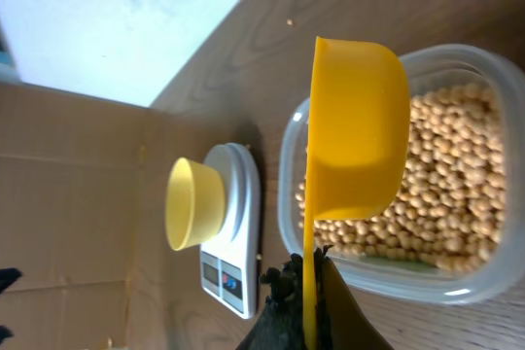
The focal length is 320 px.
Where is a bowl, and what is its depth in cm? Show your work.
Position in the image: (193, 203)
Edges: (195, 161), (195, 244)
Size in pixels = 244 - 161 = 83 px
Real size: about 10.1 cm
Depth = focal length * real size / size in pixels = 320 * 10.1 / 83 = 38.9 cm
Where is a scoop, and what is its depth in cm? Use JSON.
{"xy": [356, 126], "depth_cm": 10.0}
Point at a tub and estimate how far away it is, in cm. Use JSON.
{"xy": [448, 166], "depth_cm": 17.0}
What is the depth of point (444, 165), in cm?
17.0
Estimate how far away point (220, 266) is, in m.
0.436
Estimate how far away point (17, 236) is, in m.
0.902
